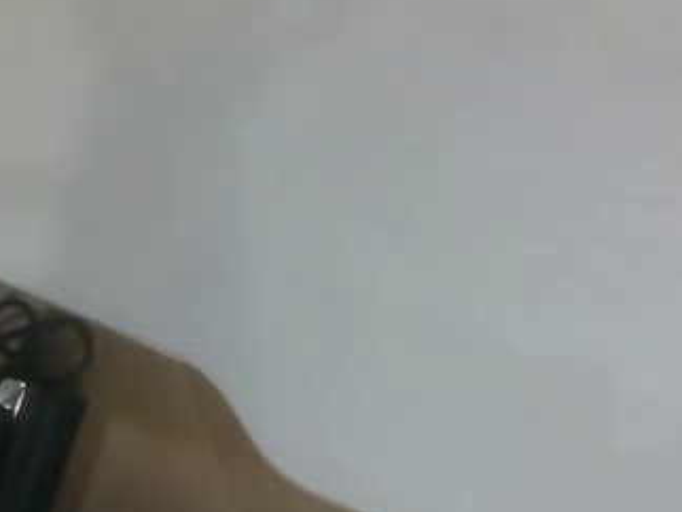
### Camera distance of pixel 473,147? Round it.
0.45 metres.

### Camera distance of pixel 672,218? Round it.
0.44 metres.

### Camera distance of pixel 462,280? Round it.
0.44 metres.

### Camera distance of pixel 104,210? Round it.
0.47 metres.

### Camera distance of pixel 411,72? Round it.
0.46 metres.

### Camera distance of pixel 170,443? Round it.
1.40 metres.

